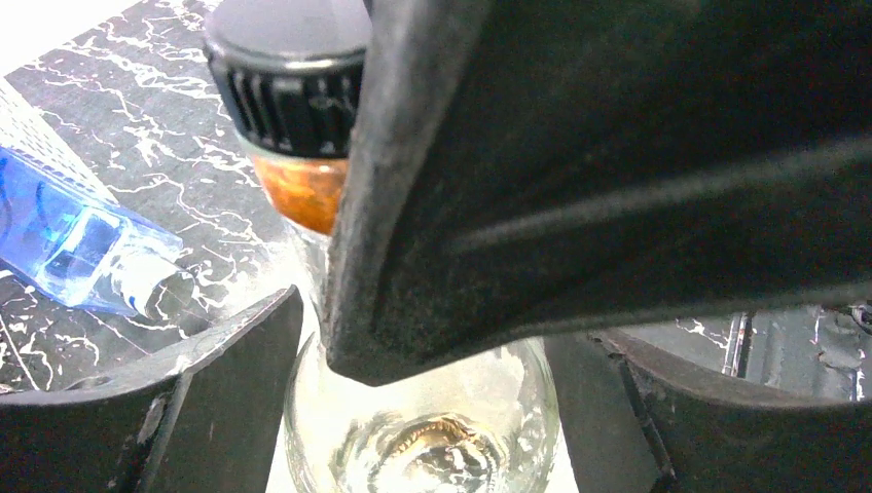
Prompt: Horizontal alignment with the bottle located at (85, 251) requires moving which way, left or right?
Response: Left

Prompt: How far is the bottle located at (85, 251) in front of your fingers, counting only the gripper's forward direction?
Response: 8.4 cm

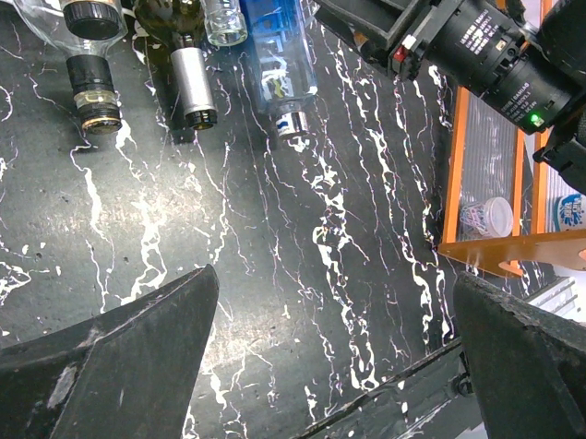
Prompt: Horizontal alignment with the bottle located at (283, 74) requires moving which way, left or right?
Response: Left

Prompt: How far is the bottle located at (283, 74) in front of your fingers, counting only the gripper's forward direction?
Response: 29.0 cm

